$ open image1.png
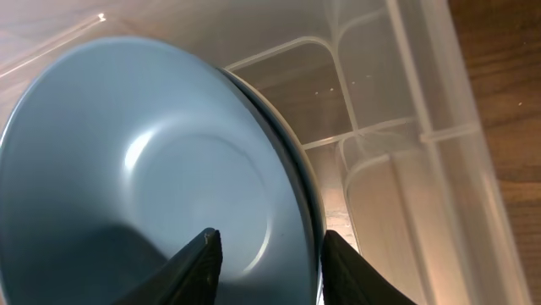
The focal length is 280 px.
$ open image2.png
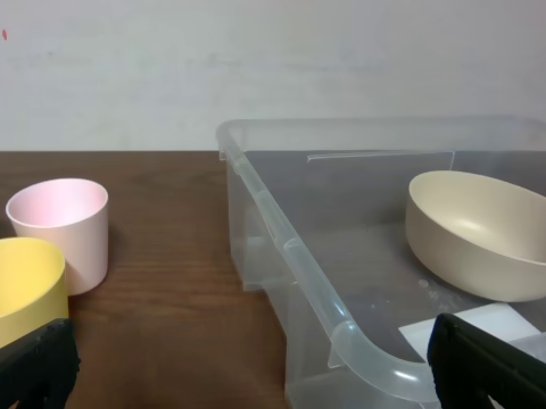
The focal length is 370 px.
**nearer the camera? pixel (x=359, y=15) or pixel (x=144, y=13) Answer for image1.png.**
Pixel (x=359, y=15)

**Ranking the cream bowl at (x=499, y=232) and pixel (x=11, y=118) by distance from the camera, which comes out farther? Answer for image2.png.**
Pixel (x=11, y=118)

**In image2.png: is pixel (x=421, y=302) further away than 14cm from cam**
Yes

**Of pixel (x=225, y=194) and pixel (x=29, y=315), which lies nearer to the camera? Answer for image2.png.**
Pixel (x=29, y=315)

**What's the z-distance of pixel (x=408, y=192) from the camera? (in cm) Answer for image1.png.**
17.0cm

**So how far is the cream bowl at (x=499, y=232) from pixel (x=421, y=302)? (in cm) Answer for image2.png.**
13.0cm

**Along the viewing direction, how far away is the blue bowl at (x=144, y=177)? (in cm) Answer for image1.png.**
16.4cm

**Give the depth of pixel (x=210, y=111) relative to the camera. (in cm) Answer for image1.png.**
14.2cm

